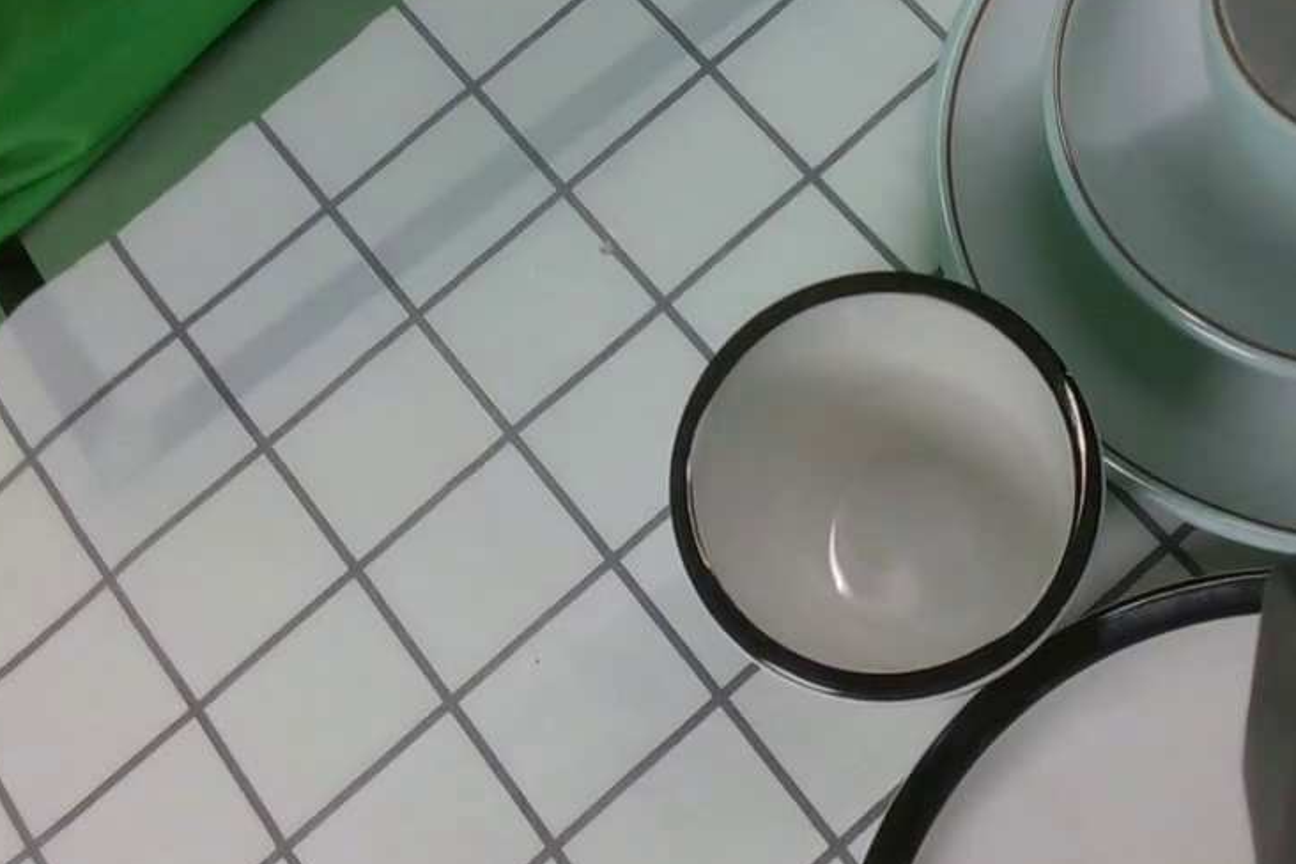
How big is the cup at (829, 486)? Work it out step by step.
Physical size ≈ 7.5 cm
Endpoints: (671, 486), (1100, 486)
Apparent size = 1100 − 671 = 429 px
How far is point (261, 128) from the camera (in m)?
0.414
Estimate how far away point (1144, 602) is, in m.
0.317
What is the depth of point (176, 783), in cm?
36.4
